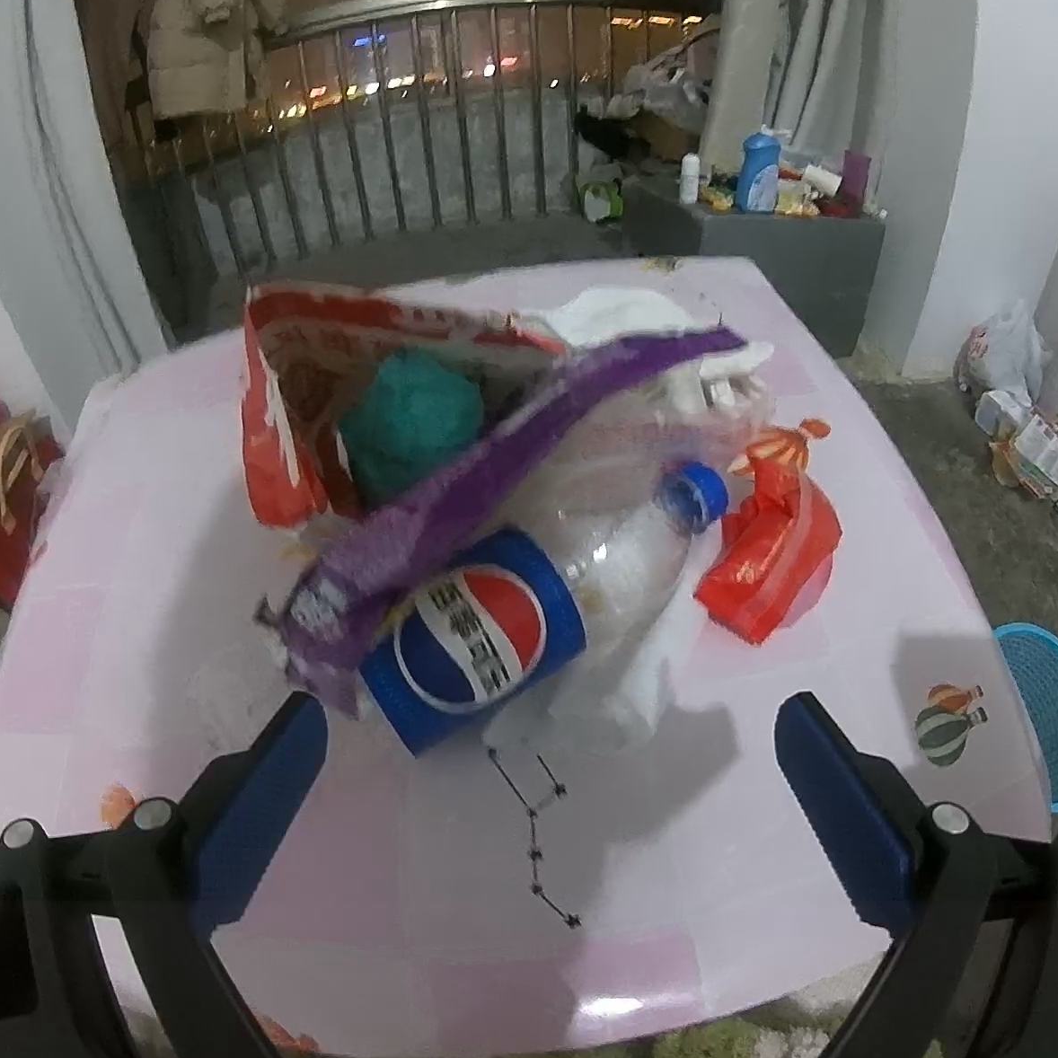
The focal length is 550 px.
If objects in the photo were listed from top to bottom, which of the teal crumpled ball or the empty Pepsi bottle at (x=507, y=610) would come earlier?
The teal crumpled ball
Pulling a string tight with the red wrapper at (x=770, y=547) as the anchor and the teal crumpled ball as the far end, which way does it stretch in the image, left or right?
Left
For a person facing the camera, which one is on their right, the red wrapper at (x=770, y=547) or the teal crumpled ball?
The teal crumpled ball
